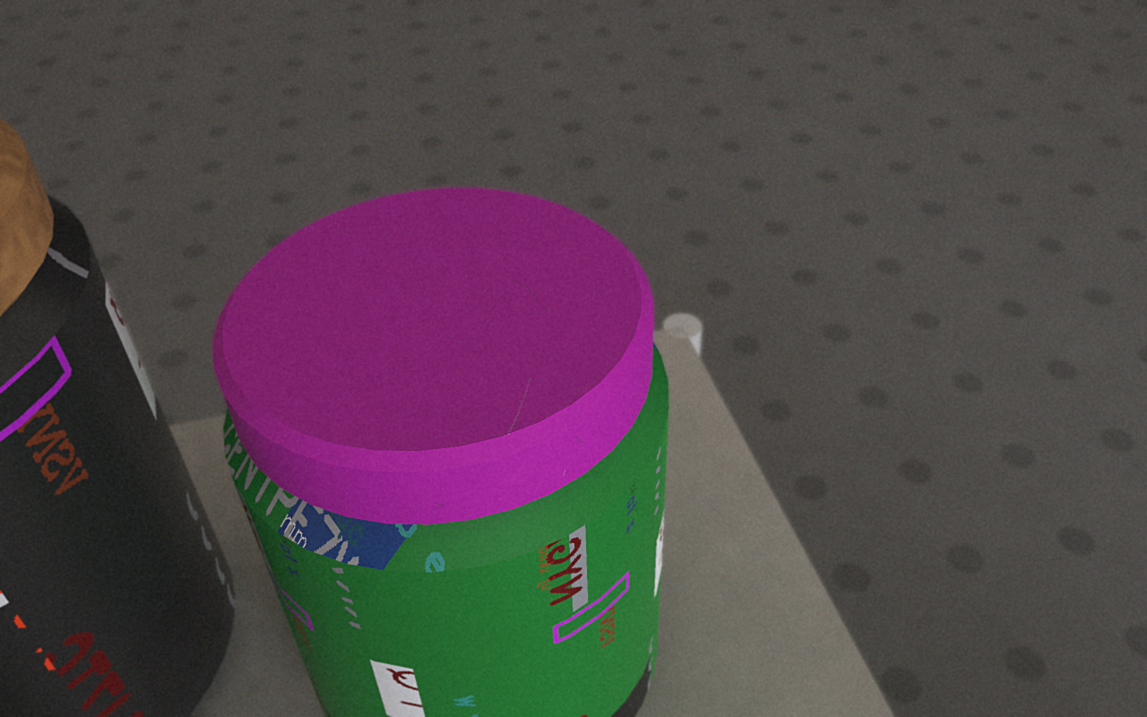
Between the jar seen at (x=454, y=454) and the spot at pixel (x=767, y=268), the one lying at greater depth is the spot at pixel (x=767, y=268).
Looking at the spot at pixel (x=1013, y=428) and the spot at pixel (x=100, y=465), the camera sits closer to the spot at pixel (x=100, y=465).
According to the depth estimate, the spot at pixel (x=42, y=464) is 15.5cm from the camera.
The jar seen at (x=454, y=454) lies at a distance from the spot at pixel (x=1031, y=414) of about 52.6cm.
